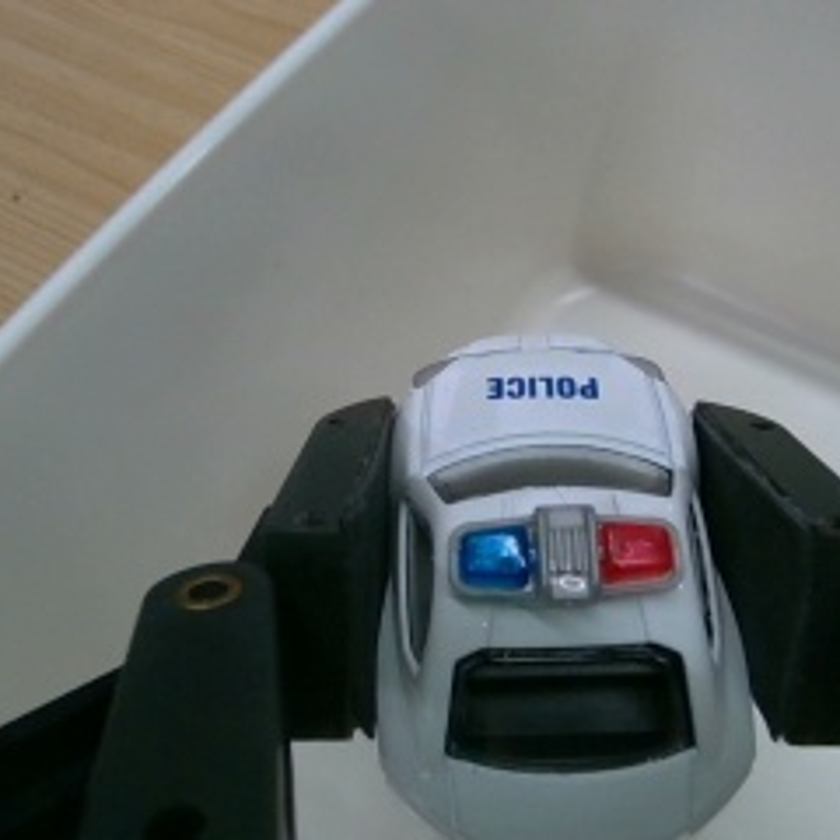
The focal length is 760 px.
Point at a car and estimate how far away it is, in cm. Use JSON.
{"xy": [565, 698], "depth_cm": 7.6}
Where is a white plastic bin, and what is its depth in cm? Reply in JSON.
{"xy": [631, 173], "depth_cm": 16.1}
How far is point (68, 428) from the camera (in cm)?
9.6
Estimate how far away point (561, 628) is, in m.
0.078
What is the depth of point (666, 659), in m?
0.077
